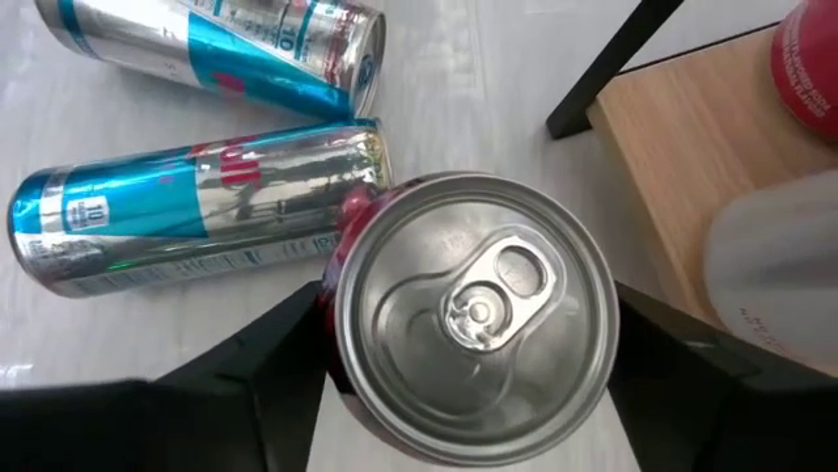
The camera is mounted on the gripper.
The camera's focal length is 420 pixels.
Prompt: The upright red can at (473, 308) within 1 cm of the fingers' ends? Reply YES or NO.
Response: NO.

